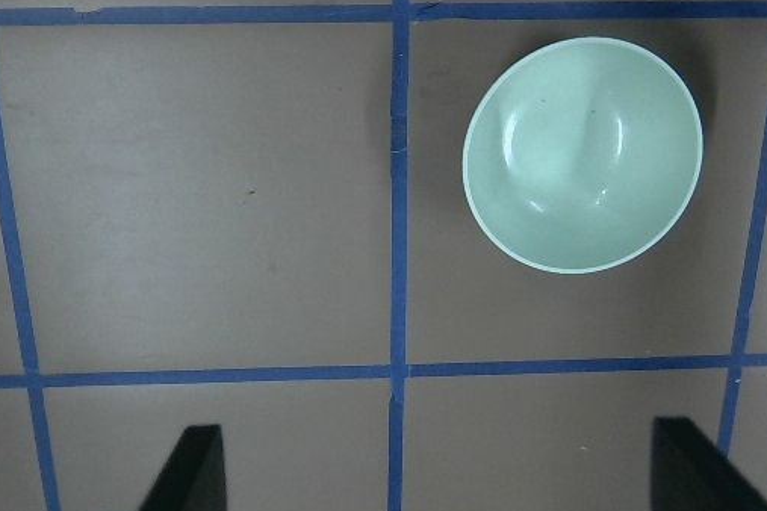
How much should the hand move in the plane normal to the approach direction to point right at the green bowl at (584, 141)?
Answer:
right by 4.5 in, up by 2.1 in
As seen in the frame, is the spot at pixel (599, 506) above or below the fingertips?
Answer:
below
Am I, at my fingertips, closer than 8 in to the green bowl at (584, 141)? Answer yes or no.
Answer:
no
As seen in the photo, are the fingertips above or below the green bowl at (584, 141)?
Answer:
below
